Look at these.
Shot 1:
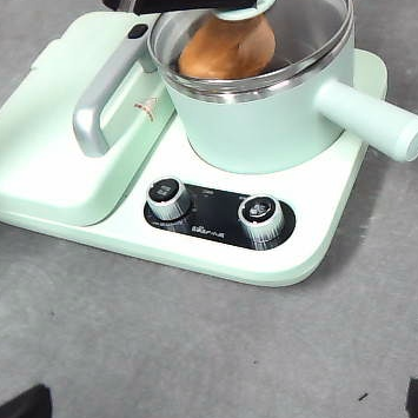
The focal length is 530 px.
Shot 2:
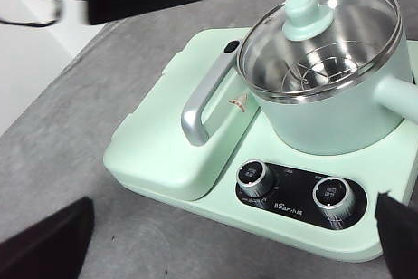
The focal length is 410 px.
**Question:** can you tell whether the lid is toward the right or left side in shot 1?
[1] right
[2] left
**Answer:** [2] left

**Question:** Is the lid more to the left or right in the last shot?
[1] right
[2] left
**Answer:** [1] right

